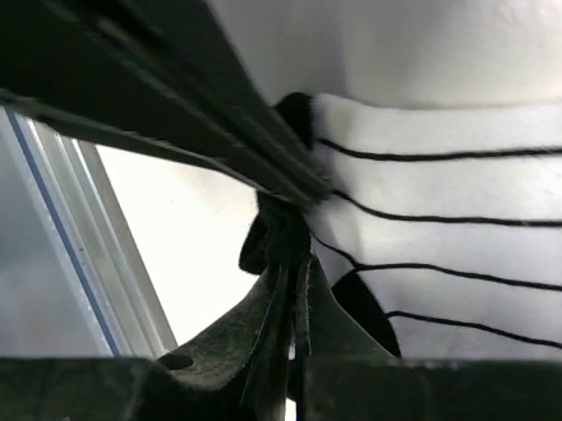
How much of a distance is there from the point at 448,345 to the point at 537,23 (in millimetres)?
91

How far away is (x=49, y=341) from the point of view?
43.7 centimetres

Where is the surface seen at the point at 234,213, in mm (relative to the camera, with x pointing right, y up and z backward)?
(-18, -1, -198)

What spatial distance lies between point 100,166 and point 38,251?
0.14 meters

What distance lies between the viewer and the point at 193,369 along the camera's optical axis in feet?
0.24

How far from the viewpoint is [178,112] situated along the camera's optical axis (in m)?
0.10

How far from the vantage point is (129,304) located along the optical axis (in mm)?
297

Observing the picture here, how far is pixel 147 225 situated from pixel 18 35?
180mm

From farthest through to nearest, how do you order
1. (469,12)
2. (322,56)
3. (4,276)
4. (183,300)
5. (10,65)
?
(4,276)
(183,300)
(322,56)
(469,12)
(10,65)

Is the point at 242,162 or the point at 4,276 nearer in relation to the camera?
the point at 242,162

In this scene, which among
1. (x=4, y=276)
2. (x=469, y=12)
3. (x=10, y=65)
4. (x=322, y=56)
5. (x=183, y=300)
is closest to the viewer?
(x=10, y=65)

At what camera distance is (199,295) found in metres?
0.24

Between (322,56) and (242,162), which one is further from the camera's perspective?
(322,56)

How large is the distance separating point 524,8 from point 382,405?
0.327ft

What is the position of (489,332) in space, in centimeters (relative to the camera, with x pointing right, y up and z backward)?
(5.7, -3.4, -13.4)

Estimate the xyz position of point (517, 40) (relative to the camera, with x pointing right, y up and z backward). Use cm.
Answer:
(5.1, 3.7, -10.5)

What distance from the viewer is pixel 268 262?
13.9cm

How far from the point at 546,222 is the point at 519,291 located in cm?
2.1

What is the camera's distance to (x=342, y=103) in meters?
0.14

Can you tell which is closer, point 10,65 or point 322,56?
point 10,65

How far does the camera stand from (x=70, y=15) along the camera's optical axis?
0.264 ft

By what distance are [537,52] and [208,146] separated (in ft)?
0.24

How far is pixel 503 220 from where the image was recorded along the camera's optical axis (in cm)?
11.9
